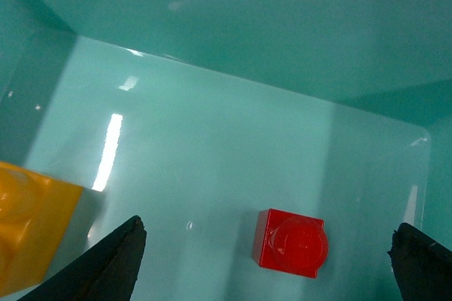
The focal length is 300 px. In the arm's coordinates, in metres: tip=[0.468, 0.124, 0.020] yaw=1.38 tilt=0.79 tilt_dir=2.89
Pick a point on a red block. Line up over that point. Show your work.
Red block: pixel (291, 242)
Where the gripper would land: (244, 239)
Offset right in the picture ≈ 0.018 m
Offset up in the picture ≈ -0.003 m
Picture right, in the arm's axes = (cos(yaw), sin(yaw)) = (cos(1.38), sin(1.38)) = (0.190, 0.982)
Picture up, in the arm's axes = (-sin(yaw), cos(yaw)) = (-0.982, 0.190)
Move = offset right * picture right + offset up * picture up = 0.018 * (0.190, 0.982) + (-0.003) * (-0.982, 0.190) = (0.006, 0.017) m
Goal = tip + move = (0.468, 0.124) + (0.006, 0.017) = (0.474, 0.141) m
Distance to move = sqrt(0.006^2 + 0.017^2) = 0.018 m
Lined up already (within 0.02 m)? 0.018 < 0.02, so yes
